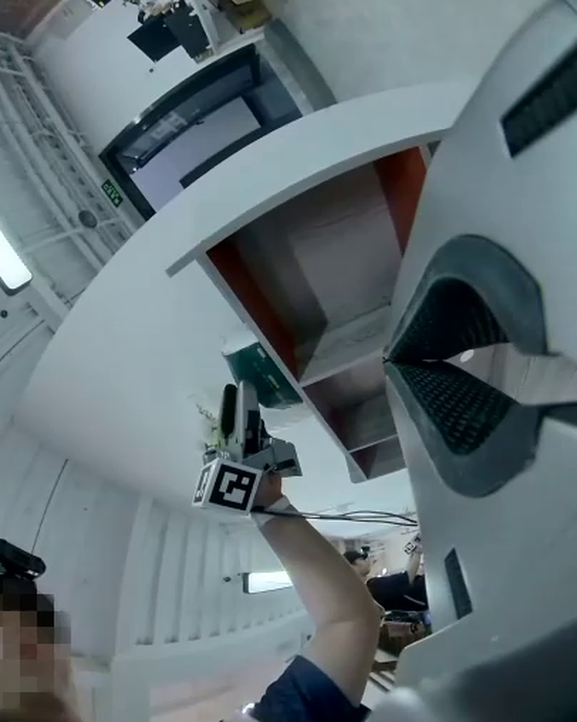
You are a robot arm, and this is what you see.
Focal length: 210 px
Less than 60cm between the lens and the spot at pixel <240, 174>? Yes.
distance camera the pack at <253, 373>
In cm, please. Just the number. 34.4
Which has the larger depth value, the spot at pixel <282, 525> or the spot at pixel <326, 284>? spot at pixel <326, 284>
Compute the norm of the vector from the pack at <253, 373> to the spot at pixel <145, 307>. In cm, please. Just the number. 26.6
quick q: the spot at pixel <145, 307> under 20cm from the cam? No.
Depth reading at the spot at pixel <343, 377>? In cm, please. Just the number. 53.1
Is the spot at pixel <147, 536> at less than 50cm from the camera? No.
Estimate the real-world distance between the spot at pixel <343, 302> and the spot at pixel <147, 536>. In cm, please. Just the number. 198.2
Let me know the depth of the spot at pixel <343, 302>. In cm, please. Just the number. 39.8
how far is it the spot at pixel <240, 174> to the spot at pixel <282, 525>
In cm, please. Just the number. 52.6
